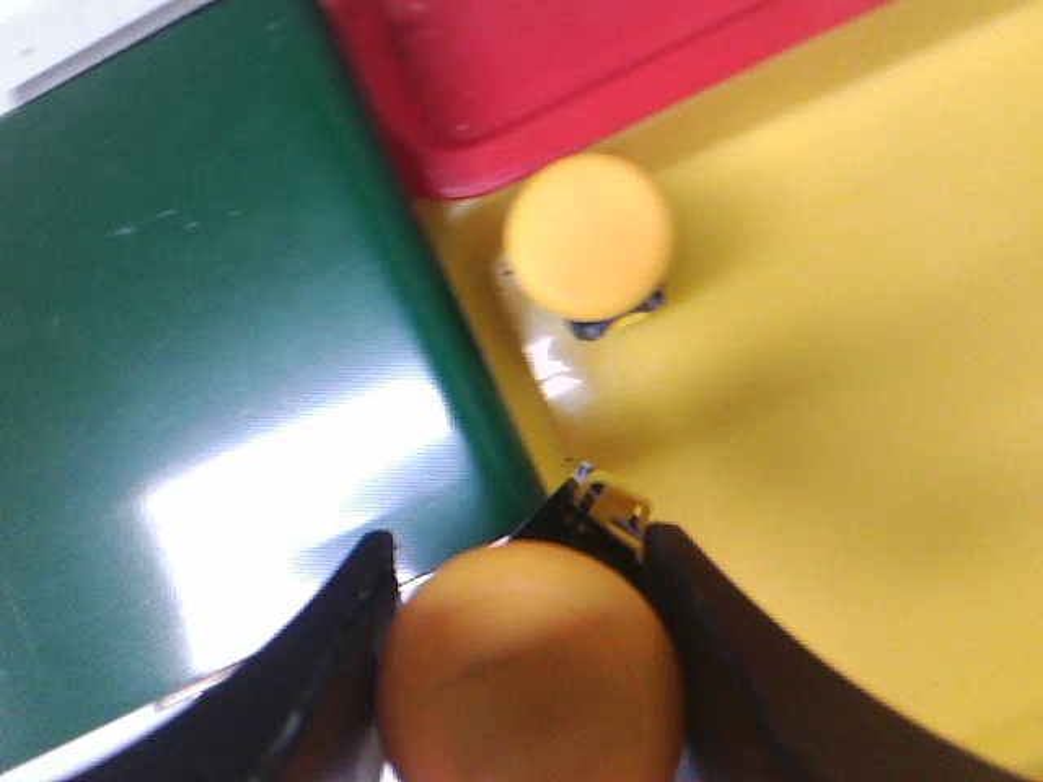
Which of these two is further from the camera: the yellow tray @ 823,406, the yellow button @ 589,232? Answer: the yellow tray
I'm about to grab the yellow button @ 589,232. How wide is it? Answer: ~3.8 cm
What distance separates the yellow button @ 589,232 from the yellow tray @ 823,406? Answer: ~11.3 cm
